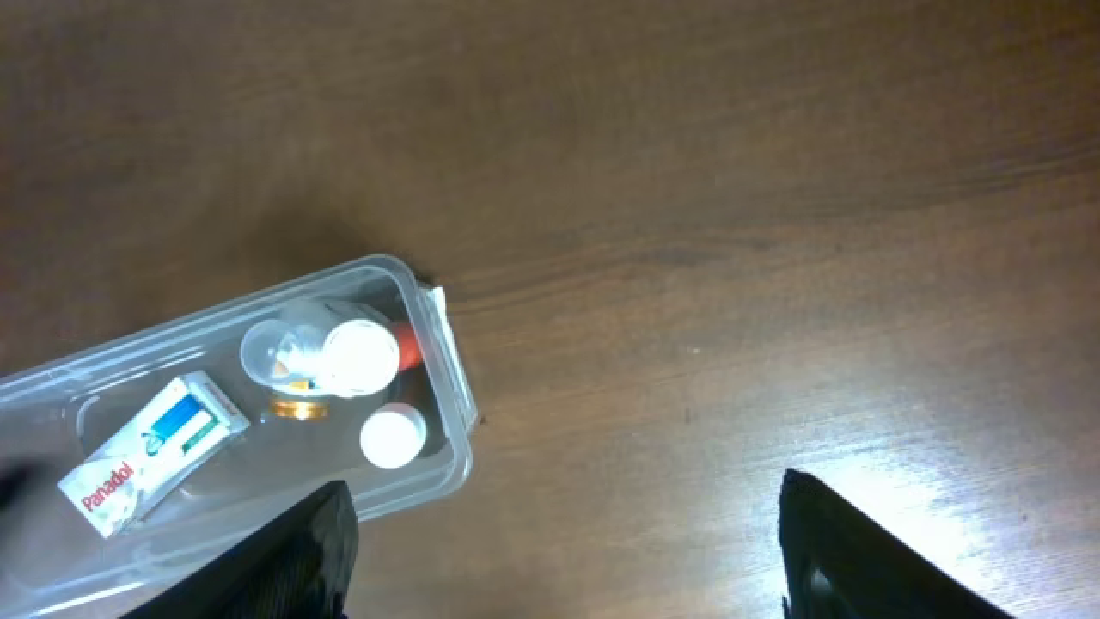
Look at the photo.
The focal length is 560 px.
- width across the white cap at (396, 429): 3.4 centimetres
